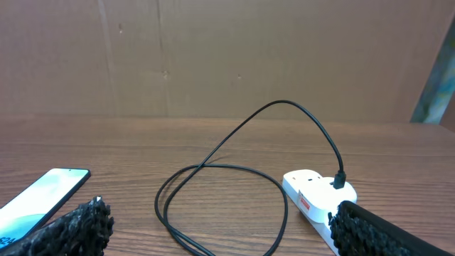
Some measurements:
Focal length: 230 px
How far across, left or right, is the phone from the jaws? Left 27.8 cm.
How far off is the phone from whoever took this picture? 32.5 cm.
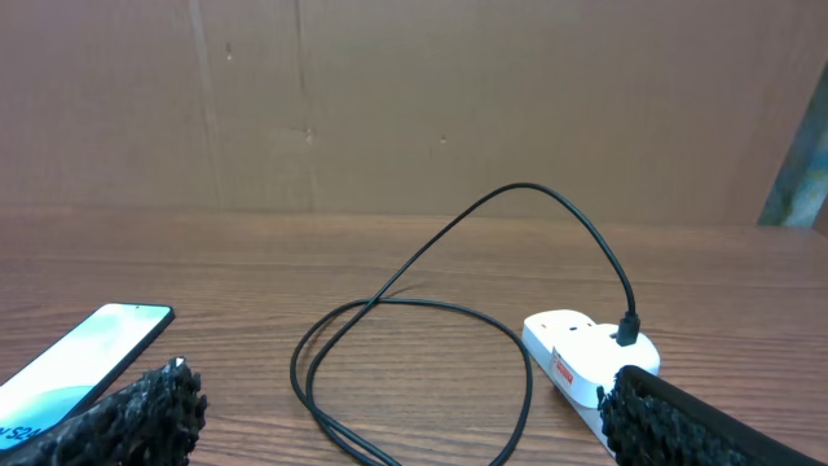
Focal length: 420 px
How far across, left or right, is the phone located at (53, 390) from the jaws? Left 27.3 cm.
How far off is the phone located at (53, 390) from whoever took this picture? 31.7 cm.
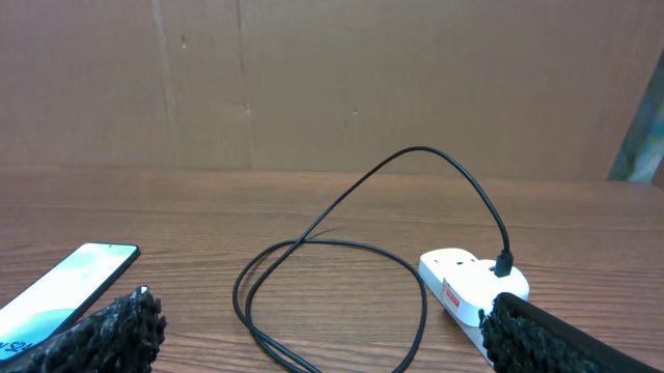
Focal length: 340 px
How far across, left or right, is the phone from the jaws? Left 27.2 cm.
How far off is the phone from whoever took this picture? 32.6 cm.
